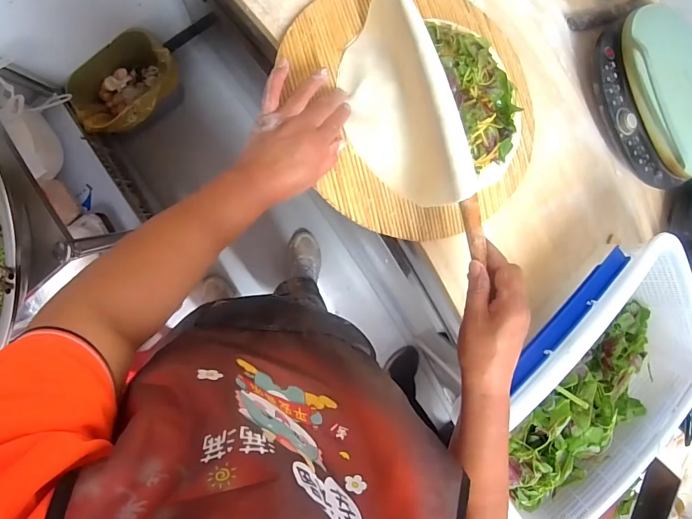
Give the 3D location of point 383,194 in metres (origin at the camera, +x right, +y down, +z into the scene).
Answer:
(0.047, -0.081, 0.531)

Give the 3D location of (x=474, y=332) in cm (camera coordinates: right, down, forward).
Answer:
(12.2, 6.5, 38.6)

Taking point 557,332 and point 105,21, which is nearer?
point 557,332

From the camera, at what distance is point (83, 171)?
86.8 cm

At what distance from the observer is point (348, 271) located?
4.620 ft

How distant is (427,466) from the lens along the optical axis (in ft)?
1.003

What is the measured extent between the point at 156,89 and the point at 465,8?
777mm

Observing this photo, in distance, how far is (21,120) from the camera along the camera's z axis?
66.1 centimetres

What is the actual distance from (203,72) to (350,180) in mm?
987

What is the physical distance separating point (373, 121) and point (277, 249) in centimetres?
87.1

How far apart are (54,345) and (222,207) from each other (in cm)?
21.5

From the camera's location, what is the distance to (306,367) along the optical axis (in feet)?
1.178

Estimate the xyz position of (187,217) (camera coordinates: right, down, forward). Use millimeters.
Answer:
(-146, -41, 381)

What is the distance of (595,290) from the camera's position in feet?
1.656

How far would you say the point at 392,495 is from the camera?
10.49 inches

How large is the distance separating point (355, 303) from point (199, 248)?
3.692 feet

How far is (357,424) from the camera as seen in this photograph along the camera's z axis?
12.59 inches

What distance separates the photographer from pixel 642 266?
482mm

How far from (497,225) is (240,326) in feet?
1.212
